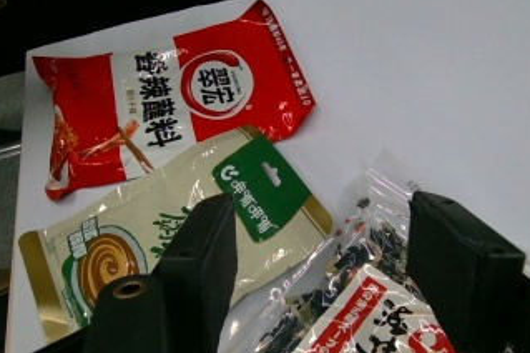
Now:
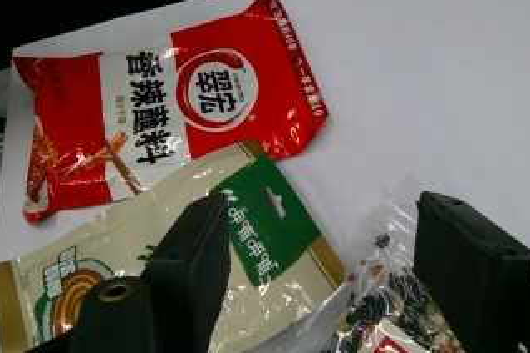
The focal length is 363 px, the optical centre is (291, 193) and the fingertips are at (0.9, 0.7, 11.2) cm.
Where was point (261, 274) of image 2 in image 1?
[261, 232]
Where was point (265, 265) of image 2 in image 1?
[264, 225]
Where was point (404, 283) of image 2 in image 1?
[382, 236]
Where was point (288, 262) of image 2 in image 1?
[284, 221]
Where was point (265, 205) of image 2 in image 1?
[262, 177]
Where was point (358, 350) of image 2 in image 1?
[344, 288]
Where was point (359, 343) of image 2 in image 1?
[345, 283]
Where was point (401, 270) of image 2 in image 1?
[379, 225]
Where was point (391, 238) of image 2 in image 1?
[371, 200]
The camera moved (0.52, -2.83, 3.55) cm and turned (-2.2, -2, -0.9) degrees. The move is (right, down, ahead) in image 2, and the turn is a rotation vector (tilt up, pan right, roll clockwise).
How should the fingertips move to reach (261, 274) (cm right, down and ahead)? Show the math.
Match in image 1: (261, 232)
Lens distortion: small
Without the rotation = (261, 232) rotated by (2.2, 2, 0.9) degrees = (273, 218)
Disparity in y = 218 - 274 = -56 px
Pixels from centre = 218 - 193 = 25 px
Depth = (focal length · move down - pixels from centre · move ahead) / disparity = (363 · (-2.83) - 25 · 3.55) / (-56) = (-1027.29 - 88.75) / (-56) = -1116.04 / (-56) = 19.9 cm
Right of the camera = (x - centre x) · depth / focal length = (261 - 291) · 19.9 / 363 = -1.6 cm
Down from the camera = (y - centre y) · depth / focal length = (274 - 193) · 19.9 / 363 = 4.4 cm
From the fingertips = (right, down, depth) - fingertips = (-1.6, 4.4, 19.9) - (0.9, 0.7, 11.2) = (-2.5, 3.7, 8.7) cm
Between the fingers? no
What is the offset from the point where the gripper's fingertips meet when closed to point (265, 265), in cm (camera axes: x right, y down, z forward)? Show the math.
Match in image 1: (264, 225)
Lens distortion: small
Without the rotation = (264, 225) rotated by (2.2, 2, 0.9) degrees = (276, 211)
Disparity in y = 211 - 265 = -54 px
Pixels from centre = 211 - 193 = 18 px
Depth = (focal length · move down - pixels from centre · move ahead) / disparity = (363 · (-2.83) - 18 · 3.55) / (-54) = (-1027.29 - 63.9) / (-54) = -1091.19 / (-54) = 20.2 cm
Right of the camera = (x - centre x) · depth / focal length = (265 - 291) · 20.2 / 363 = -1.4 cm
Down from the camera = (y - centre y) · depth / focal length = (265 - 193) · 20.2 / 363 = 4.0 cm
From the fingertips = (right, down, depth) - fingertips = (-1.4, 4.0, 20.2) - (0.9, 0.7, 11.2) = (-2.3, 3.3, 9.0) cm
Between the fingers? no
